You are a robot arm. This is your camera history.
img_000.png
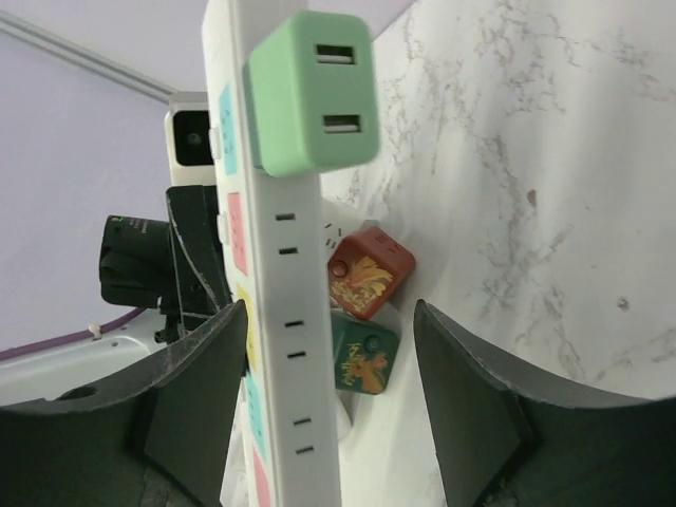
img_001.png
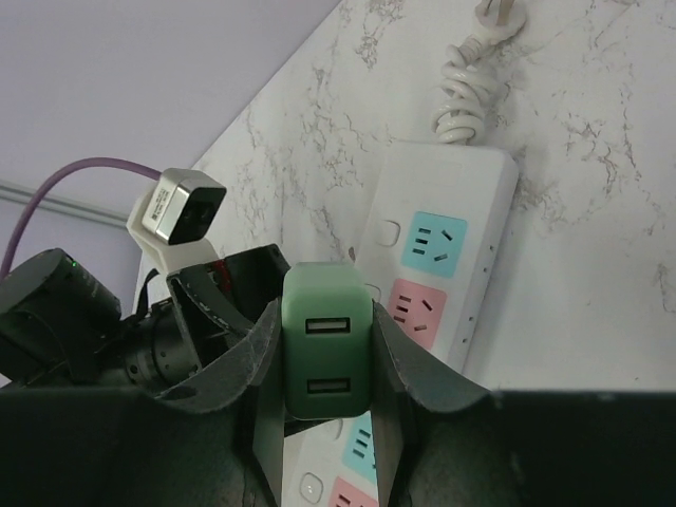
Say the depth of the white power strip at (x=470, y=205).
9.3 in
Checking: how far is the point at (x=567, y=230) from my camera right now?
8.6 in
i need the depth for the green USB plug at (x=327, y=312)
4.5 in
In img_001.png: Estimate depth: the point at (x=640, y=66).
8.3 in
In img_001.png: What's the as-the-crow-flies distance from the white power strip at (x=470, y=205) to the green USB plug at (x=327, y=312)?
6.0 in
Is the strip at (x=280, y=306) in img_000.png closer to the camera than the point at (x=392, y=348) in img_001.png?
No
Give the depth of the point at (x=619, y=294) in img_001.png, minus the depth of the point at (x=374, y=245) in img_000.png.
-5.8 in
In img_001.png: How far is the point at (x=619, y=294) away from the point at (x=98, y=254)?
38.5 in
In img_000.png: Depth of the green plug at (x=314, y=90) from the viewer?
4.3 in
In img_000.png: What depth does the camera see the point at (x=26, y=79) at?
30.1 in
